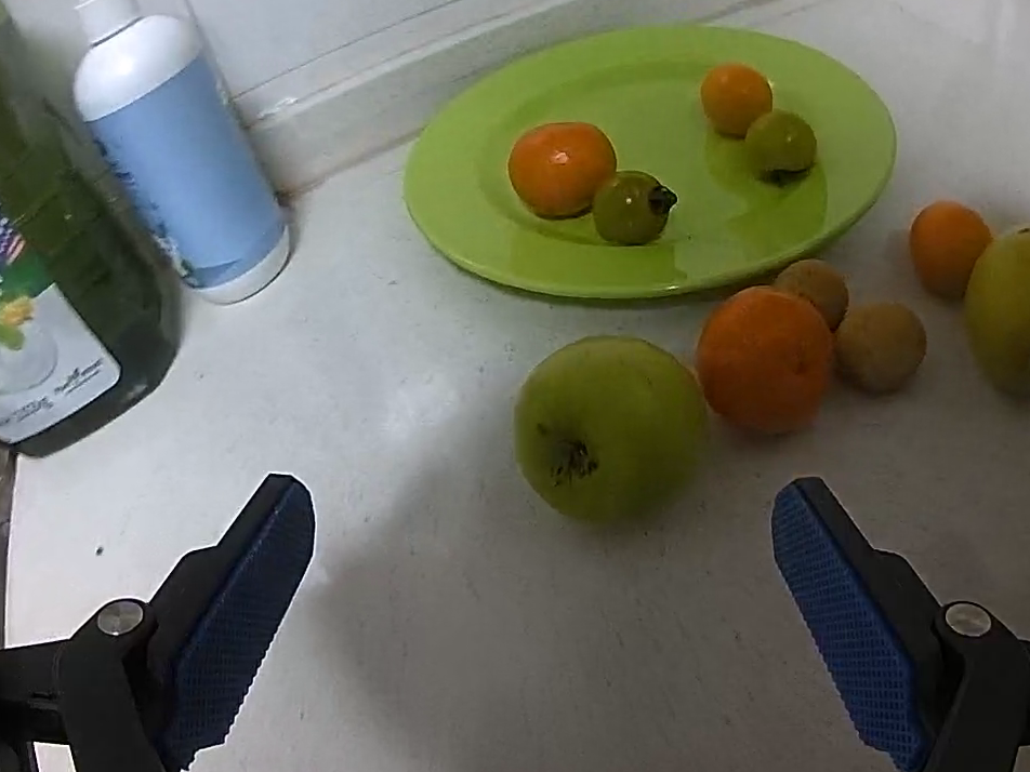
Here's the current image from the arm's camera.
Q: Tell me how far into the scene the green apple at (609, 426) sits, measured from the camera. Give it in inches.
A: 6.0 inches
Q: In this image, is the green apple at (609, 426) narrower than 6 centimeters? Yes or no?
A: Yes
